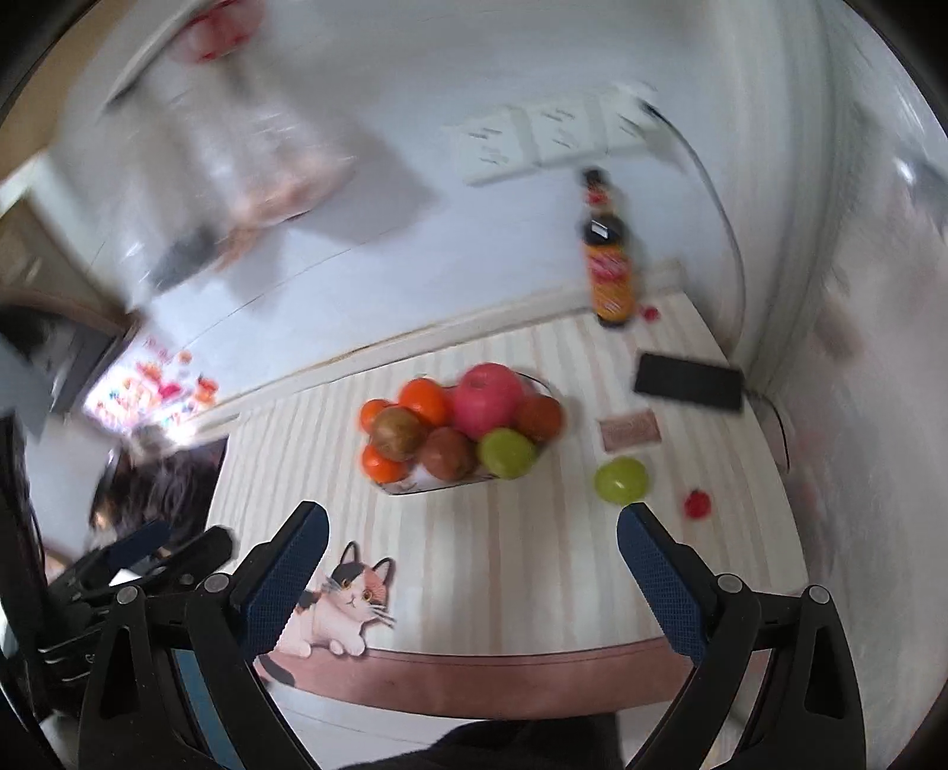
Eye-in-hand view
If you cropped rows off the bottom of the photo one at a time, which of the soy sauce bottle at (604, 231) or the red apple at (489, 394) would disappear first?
the red apple
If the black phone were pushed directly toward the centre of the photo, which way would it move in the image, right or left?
left
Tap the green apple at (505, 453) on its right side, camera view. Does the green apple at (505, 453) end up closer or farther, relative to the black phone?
farther
